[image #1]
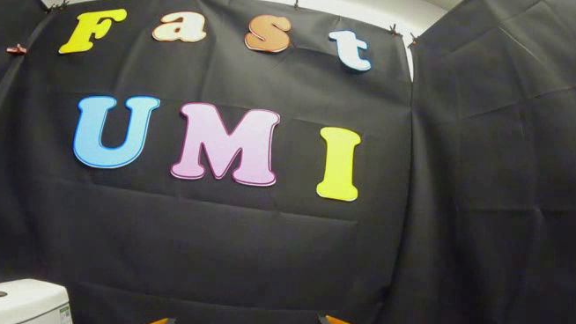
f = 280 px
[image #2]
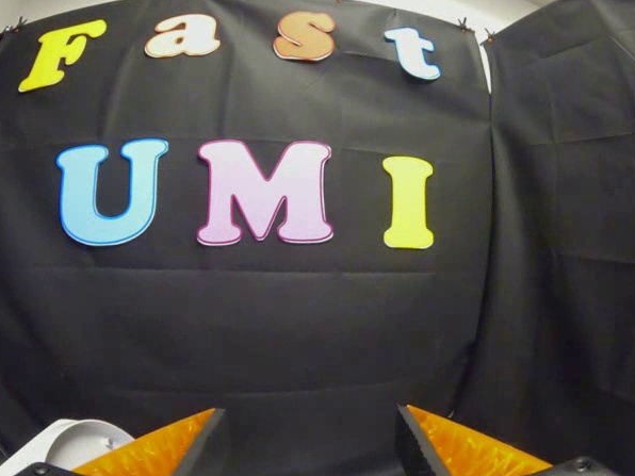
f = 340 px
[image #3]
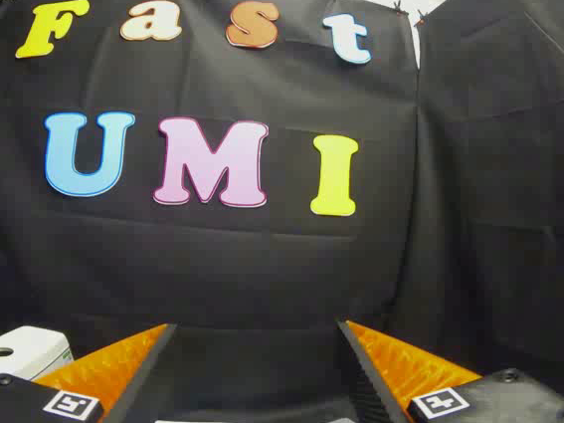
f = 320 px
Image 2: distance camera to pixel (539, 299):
0.849 m.
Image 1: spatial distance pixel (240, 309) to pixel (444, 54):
1.500 m.
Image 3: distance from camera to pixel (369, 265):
1.115 m.
